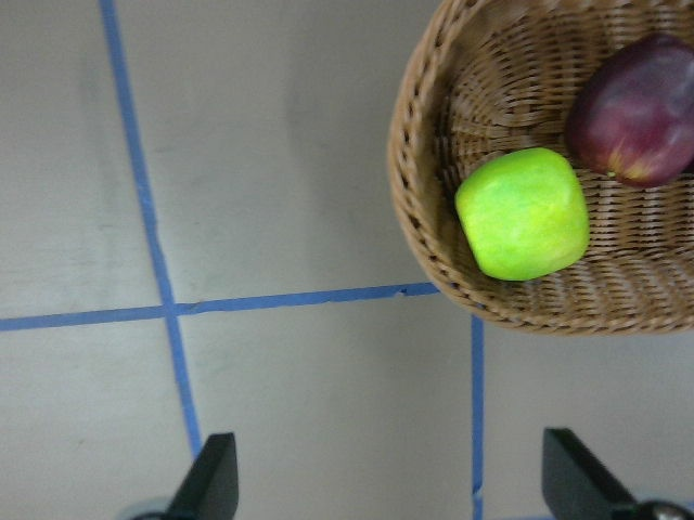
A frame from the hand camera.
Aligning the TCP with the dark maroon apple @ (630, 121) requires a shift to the right.
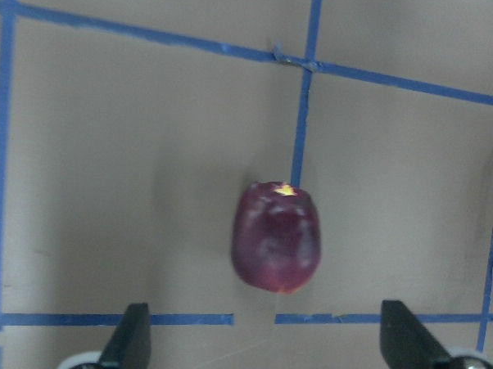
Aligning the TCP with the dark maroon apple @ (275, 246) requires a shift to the right.
